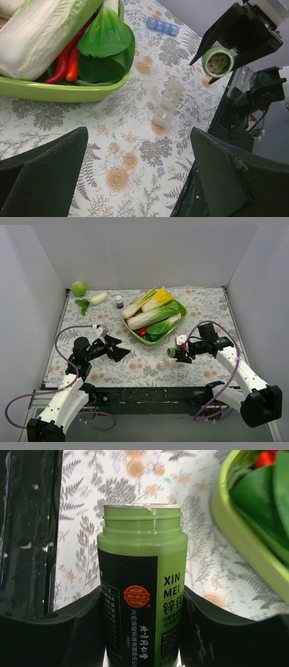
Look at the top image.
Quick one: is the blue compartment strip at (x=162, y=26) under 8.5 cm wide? yes
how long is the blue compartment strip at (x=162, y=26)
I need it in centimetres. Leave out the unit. 12.0
